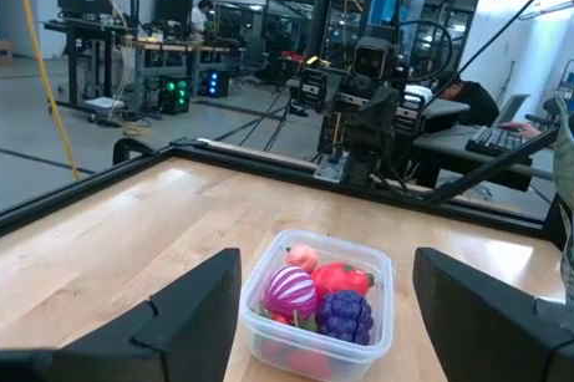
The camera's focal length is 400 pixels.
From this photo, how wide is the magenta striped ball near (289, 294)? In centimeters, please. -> Just about 4.4 centimeters.
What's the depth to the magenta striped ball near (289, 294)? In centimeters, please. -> Depth: 34.9 centimeters.
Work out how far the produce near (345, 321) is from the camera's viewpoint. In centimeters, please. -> That's 33.9 centimeters.
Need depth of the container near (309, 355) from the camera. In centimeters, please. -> 30.2 centimeters or so.
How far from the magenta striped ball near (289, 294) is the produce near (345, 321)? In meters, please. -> Just about 0.053 meters.
